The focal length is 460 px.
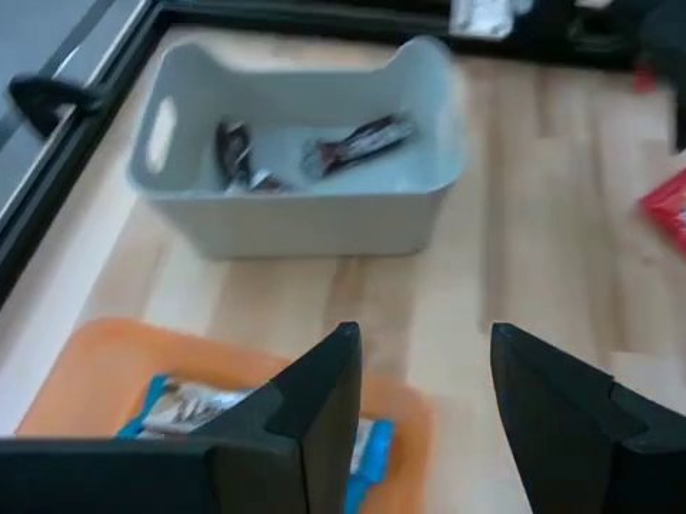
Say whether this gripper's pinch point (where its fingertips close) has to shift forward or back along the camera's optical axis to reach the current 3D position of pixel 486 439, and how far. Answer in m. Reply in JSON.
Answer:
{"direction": "forward", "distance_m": 0.155}

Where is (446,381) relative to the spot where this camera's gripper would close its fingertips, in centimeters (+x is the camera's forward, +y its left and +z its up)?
(17.4, -4.4, -5.7)

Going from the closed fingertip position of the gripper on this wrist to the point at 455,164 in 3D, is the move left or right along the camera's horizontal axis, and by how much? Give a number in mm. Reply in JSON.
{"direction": "right", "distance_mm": 45}

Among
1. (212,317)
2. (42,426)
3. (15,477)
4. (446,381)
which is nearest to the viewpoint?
(15,477)

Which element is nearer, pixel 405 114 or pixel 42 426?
pixel 42 426

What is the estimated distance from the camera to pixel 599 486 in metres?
0.059

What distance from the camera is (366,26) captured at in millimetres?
439

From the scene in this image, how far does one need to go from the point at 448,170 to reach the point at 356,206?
0.061m

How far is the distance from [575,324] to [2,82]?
2.071 meters

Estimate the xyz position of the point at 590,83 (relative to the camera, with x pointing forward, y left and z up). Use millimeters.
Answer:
(405, -228, 160)

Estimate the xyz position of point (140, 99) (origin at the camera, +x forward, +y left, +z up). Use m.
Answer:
(0.420, 0.175, 0.138)

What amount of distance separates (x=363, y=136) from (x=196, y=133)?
0.411ft

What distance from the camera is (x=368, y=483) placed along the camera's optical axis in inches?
9.76

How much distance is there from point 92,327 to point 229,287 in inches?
3.77

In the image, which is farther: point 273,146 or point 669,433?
point 273,146

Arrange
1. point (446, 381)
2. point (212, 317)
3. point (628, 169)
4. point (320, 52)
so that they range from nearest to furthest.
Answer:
point (446, 381)
point (212, 317)
point (628, 169)
point (320, 52)

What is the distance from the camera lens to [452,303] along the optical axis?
307 mm

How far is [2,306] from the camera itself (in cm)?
32.6

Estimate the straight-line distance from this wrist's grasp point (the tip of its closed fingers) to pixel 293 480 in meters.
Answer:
0.059

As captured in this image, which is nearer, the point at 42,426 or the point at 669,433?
the point at 669,433

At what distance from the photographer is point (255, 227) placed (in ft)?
0.972

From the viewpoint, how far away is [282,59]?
44.2cm

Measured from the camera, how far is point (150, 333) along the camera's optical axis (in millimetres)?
252

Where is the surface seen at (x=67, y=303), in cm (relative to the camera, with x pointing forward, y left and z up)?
(32.6, 18.3, -3.1)

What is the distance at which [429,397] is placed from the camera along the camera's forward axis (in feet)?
0.911

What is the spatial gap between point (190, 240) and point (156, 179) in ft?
0.144
